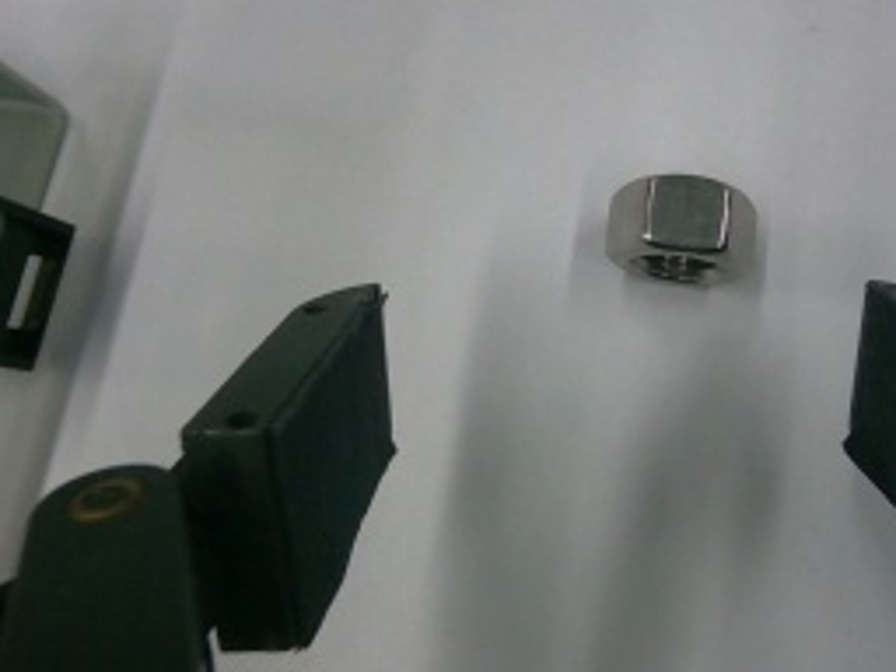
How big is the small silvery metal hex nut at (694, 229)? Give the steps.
Actual span ~ 2.2 cm
Endpoints: (610, 229), (754, 229)
Span in pixels = 754 - 610 = 144 px
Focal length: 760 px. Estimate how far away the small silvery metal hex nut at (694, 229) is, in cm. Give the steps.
Depth = focal length * actual span / span in pixels = 760 * 2.2 / 144 = 11.6 cm
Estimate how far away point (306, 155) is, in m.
0.14
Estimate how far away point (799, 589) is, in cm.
12.0
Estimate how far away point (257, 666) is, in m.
0.12
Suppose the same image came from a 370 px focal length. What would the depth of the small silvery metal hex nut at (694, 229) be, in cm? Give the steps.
Depth = focal length * actual span / span in pixels = 370 * 2.2 / 144 = 5.7 cm
